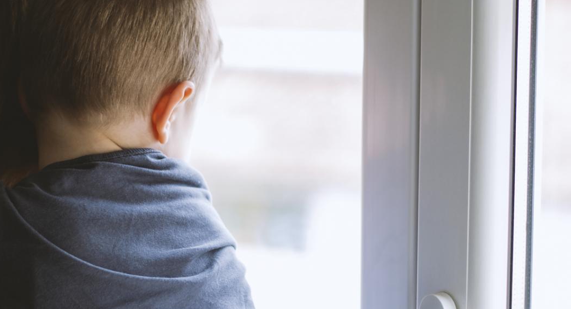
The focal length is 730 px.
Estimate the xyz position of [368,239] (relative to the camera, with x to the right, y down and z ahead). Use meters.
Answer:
(0.10, 0.10, 0.85)

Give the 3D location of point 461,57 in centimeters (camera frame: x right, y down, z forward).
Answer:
(18, -10, 76)

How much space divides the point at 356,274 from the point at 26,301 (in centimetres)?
39

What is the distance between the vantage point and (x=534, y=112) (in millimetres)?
775

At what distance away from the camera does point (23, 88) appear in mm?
823

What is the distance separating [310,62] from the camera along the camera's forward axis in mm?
929

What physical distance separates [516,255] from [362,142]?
8.5 inches

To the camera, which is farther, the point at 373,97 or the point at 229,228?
the point at 229,228

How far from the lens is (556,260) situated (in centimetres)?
77

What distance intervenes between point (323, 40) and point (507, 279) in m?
0.36

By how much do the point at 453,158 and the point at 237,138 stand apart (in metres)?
0.34

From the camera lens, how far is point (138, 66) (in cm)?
77

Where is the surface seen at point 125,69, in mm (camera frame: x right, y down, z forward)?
(-164, -88, 769)

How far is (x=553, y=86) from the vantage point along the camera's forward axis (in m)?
0.76

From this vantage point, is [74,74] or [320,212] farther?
[320,212]

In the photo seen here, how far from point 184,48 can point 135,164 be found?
0.44 ft

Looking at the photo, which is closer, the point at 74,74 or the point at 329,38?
the point at 74,74

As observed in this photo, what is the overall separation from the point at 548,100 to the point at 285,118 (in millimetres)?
340

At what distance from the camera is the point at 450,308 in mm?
785

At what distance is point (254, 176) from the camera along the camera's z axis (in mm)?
1002

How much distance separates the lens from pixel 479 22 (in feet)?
2.48
